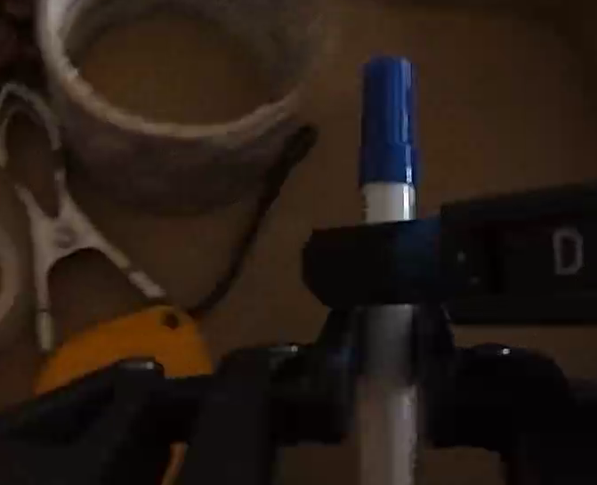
**How long would a straight line from the spot at (x=1, y=140) to the spot at (x=496, y=158) be (millimeters)? Leave out the unit.**
180

**Is the spot at (x=496, y=158) less than 500 millimetres away from where the picture was taken? True or false?**
True.

**Along the viewing direction, how far away is the spot at (x=1, y=140) (millimeters)? Leave out the unit.**
194

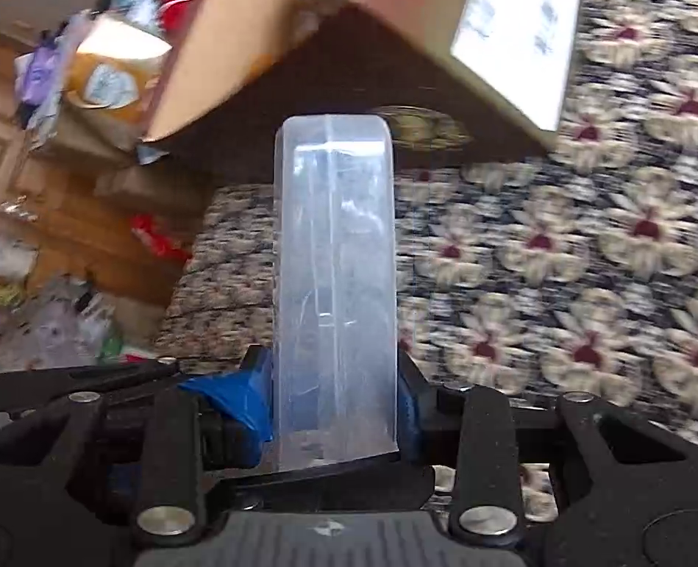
**How long would a straight line from the spot at (x=574, y=14) to the spot at (x=9, y=166) be (millimeters)? Leave out the unit.**
2692

**Is the spot at (x=134, y=99) less than 700 millimetres away from where the picture was taken? True or false?**
False.

**Along the viewing direction, how far away is the spot at (x=657, y=246) (millimeters)? Leave out the unit.**
178

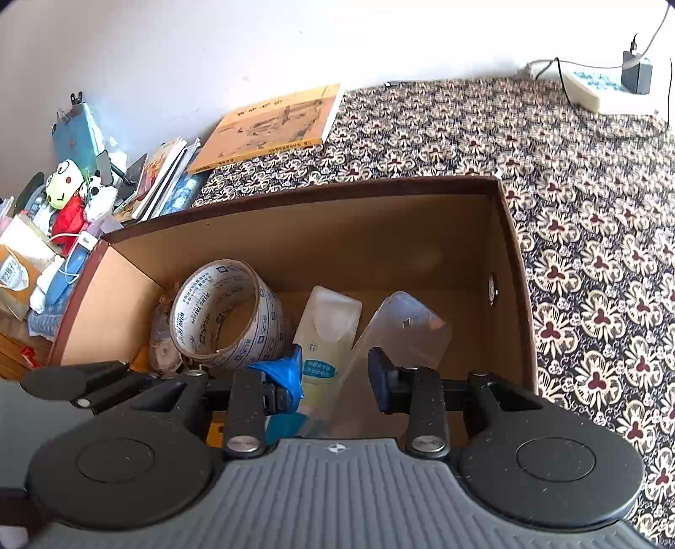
**How long would a straight line from the spot at (x=318, y=161) to the spot at (x=222, y=115) be (millimeters)? Leave out the unit.**
343

**Is the spot at (x=154, y=57) less than 330 millimetres away from where the picture was taken? True or false?**
False.

**Along the viewing direction, how far away is the spot at (x=502, y=206) (millimeters)? Leave out the unit.**
133

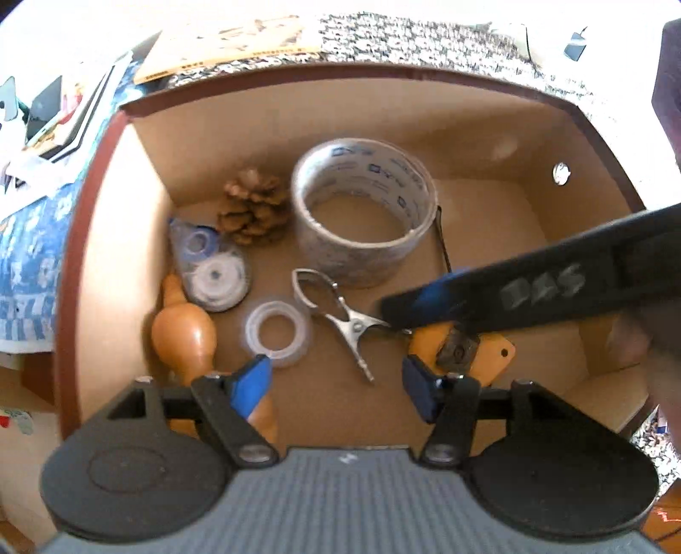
**How long would a straight line from the spot at (x=218, y=188) to the spot at (x=553, y=80) be (millimeters)? Leave out the unit.**
566

**Is the spot at (x=344, y=89) less than 200 millimetres away from where the picture was taken? True or false?**
True.

**Along the viewing direction, how far away is the spot at (x=603, y=162) (millimeters)? Leave out the unit.**
167

